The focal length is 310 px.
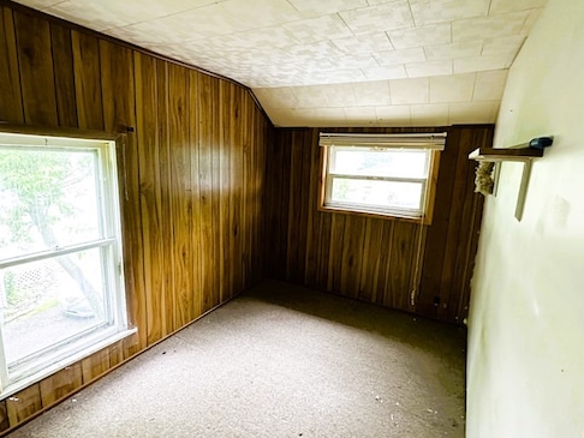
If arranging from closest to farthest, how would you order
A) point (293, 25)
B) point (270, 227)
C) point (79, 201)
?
point (293, 25)
point (79, 201)
point (270, 227)

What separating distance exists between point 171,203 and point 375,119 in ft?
6.95

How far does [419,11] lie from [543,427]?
5.26 feet

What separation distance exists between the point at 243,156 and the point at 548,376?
2.95 m

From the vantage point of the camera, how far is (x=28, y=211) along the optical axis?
5.52 ft

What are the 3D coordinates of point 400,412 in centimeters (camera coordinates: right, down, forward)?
(70, 126, 206)

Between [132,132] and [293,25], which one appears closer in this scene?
[293,25]

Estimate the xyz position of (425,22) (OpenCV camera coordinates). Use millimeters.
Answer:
(661, -980, 1529)

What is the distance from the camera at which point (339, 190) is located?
3.63 m

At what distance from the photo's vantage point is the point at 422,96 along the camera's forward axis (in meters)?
2.60

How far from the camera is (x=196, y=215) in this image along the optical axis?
2.76 m

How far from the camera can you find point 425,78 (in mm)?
2376

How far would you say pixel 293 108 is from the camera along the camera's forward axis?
3.25m

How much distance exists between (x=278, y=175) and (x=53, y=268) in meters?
2.52

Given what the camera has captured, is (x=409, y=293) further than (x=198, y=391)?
Yes

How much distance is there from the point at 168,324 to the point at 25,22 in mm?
2260

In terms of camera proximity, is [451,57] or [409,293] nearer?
[451,57]

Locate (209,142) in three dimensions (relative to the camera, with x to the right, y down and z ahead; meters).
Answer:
(-0.76, -0.70, 2.75)

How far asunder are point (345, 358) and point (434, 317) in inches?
50.1

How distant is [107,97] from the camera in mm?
1895

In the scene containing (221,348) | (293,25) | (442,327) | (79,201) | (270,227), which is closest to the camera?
(293,25)

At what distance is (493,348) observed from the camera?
1.48m

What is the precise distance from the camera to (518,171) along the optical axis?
1.36m
